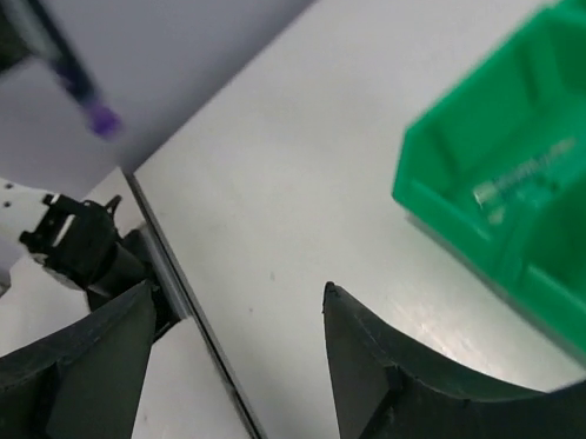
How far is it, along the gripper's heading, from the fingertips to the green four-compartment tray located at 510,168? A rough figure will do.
around 21 centimetres
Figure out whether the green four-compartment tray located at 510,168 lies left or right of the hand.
right
